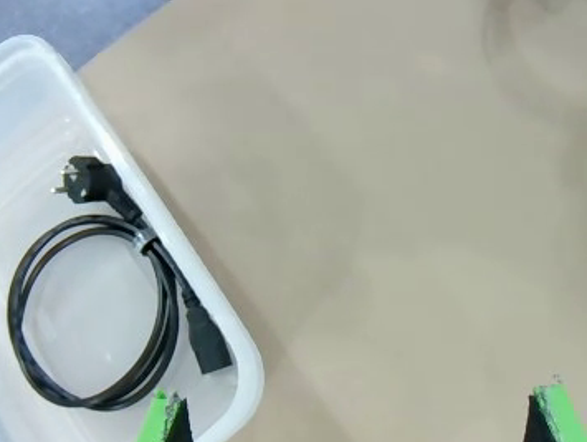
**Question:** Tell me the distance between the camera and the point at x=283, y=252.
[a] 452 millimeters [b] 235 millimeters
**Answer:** [a]

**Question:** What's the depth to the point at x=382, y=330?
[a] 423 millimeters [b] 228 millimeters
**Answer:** [a]

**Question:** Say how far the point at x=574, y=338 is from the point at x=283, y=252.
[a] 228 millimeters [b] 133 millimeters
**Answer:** [a]

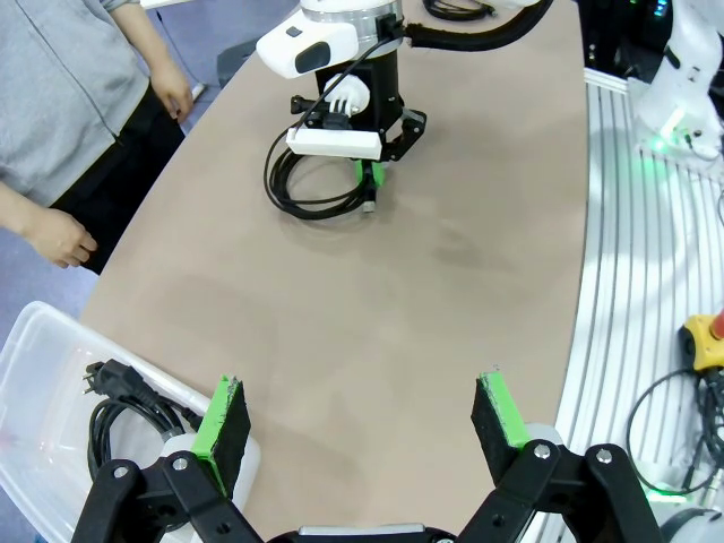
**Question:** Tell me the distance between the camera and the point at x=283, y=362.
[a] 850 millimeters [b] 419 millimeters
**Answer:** [b]

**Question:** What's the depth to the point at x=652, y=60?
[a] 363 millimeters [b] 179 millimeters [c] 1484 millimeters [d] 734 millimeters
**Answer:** [c]

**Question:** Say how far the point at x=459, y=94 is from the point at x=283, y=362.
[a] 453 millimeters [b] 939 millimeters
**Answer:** [a]

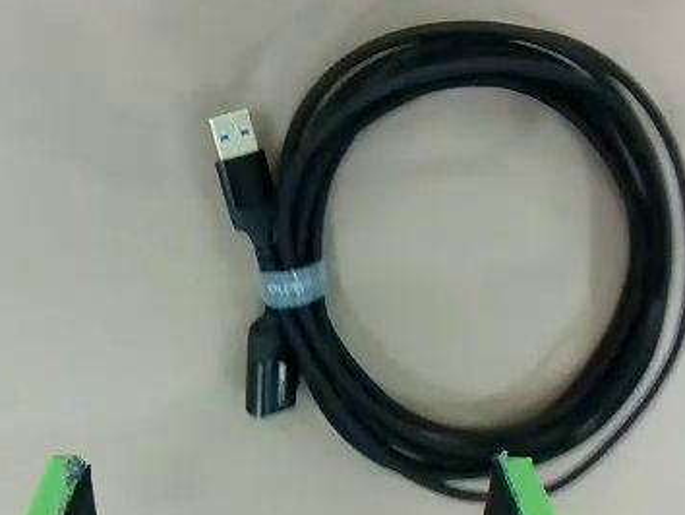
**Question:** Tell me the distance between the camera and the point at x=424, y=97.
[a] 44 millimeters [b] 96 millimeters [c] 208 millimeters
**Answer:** [c]

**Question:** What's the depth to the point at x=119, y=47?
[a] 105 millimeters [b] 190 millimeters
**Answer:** [b]

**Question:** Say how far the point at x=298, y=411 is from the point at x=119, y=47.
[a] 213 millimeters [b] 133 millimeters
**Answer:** [b]

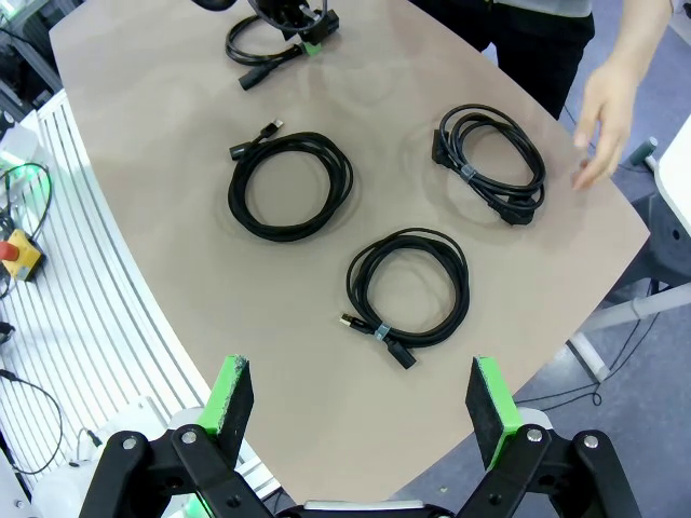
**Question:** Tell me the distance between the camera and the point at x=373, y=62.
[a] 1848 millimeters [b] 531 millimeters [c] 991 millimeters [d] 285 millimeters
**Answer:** [b]

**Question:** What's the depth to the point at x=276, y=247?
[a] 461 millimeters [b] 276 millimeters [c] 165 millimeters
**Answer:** [a]

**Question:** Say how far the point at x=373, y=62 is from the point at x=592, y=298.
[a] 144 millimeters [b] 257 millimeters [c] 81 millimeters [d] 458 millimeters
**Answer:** [d]

